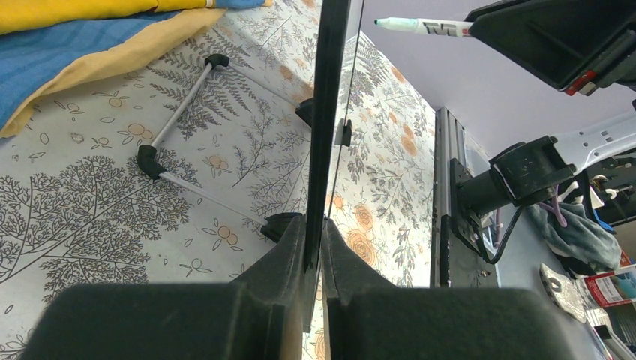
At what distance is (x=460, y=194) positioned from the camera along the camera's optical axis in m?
0.533

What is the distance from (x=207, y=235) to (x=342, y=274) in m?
0.167

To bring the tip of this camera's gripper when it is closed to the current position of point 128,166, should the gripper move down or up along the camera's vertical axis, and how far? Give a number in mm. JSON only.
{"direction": "up", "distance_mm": 30}

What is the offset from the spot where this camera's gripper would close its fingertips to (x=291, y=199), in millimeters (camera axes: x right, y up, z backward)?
(-23, 4, -146)

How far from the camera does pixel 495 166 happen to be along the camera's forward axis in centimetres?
49.2

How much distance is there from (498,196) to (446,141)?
0.185 m

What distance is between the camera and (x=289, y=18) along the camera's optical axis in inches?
18.64

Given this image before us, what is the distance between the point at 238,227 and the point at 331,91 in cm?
18.4

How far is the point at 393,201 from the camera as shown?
1.351 ft

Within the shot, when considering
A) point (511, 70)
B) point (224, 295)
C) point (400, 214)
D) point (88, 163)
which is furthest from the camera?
point (511, 70)

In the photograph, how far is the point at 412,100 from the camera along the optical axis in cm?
65.0

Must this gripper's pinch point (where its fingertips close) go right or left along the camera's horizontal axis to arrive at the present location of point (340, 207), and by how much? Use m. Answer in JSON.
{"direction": "right", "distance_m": 0.024}

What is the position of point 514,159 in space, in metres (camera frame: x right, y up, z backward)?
(0.281, 0.034, -0.462)

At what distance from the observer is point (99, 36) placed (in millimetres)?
218

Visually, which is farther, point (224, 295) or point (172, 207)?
point (172, 207)

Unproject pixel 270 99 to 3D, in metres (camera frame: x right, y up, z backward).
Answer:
(-0.053, 0.090, -0.348)

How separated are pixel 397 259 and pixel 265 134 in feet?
0.643

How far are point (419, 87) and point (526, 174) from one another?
0.379 metres

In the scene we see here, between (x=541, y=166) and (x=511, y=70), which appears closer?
(x=541, y=166)

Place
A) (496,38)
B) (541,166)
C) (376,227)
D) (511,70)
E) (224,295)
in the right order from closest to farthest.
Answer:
(224,295), (496,38), (376,227), (541,166), (511,70)

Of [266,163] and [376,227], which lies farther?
[376,227]

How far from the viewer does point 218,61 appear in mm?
318

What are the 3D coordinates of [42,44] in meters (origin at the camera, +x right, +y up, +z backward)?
(-0.172, 0.086, -0.198)

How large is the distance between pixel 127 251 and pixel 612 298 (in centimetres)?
88.3

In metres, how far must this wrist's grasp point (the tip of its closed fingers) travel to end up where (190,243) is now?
0.108

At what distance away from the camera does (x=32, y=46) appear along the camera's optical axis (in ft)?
0.637

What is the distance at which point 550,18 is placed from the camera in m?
0.215
